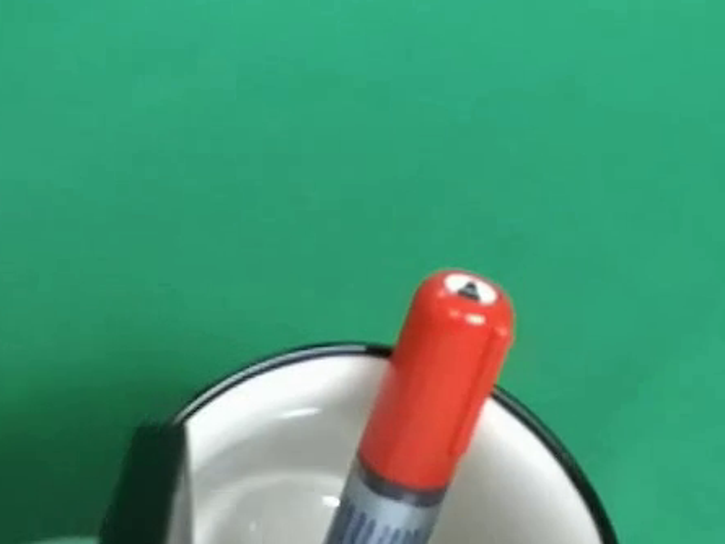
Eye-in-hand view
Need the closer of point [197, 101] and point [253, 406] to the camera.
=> Point [253, 406].
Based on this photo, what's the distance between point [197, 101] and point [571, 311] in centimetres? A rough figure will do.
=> 11cm.
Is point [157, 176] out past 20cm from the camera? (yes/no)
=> Yes.
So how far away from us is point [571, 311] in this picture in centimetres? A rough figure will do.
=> 32cm.
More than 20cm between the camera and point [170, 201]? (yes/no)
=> Yes.
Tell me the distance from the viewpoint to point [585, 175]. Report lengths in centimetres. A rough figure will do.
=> 34cm.
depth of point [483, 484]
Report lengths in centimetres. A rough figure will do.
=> 22cm.
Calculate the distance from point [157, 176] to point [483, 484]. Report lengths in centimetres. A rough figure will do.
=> 13cm.
